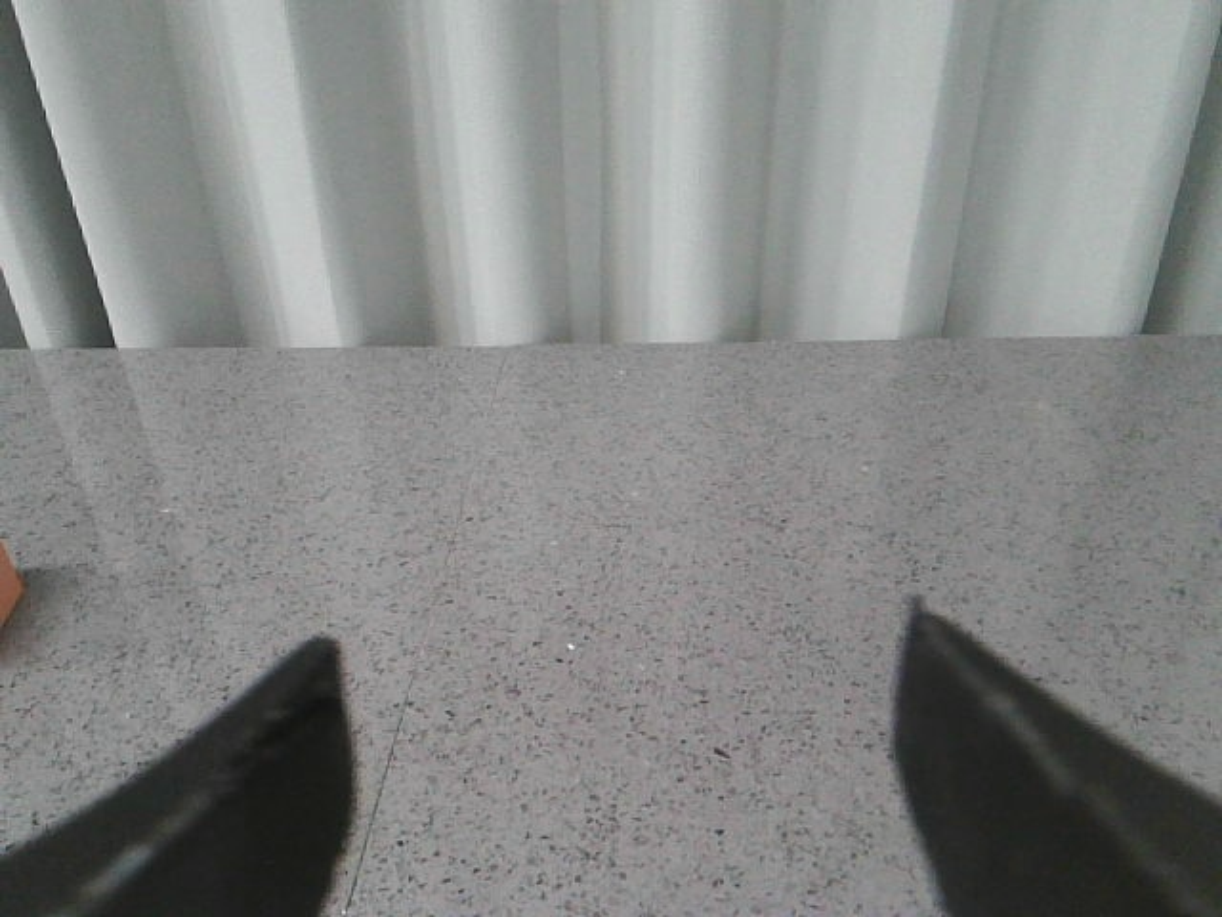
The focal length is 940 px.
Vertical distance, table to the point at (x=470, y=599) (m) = 0.000
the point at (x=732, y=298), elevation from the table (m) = 0.024
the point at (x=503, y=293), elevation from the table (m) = 0.033
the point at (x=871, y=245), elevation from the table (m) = 0.061
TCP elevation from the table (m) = 0.192
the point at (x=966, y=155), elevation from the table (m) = 0.117
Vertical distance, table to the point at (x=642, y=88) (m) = 0.166
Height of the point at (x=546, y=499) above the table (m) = 0.000
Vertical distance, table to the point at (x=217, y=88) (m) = 0.169
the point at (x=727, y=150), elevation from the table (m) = 0.128
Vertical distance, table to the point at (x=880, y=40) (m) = 0.191
